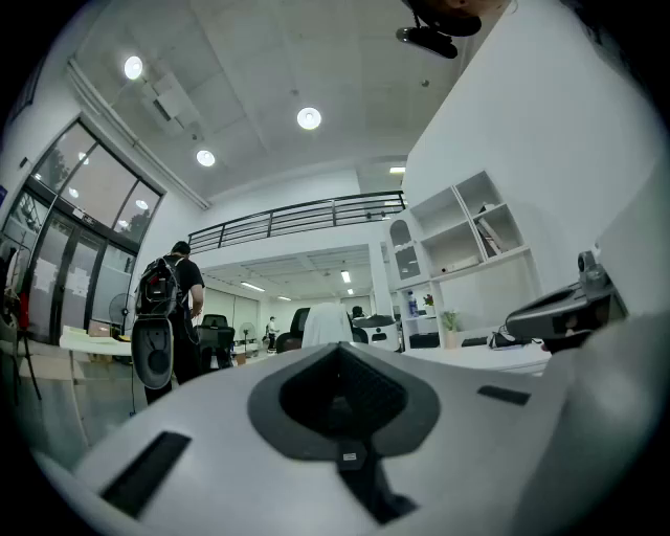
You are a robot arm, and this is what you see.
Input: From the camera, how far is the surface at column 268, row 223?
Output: 3.49 metres
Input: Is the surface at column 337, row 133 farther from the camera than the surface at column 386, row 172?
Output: no
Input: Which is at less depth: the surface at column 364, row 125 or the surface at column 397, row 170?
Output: the surface at column 364, row 125
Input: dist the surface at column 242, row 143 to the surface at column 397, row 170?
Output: 4.58 metres
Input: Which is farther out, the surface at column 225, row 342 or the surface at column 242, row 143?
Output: the surface at column 242, row 143
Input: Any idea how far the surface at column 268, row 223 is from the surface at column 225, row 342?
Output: 2.73 metres
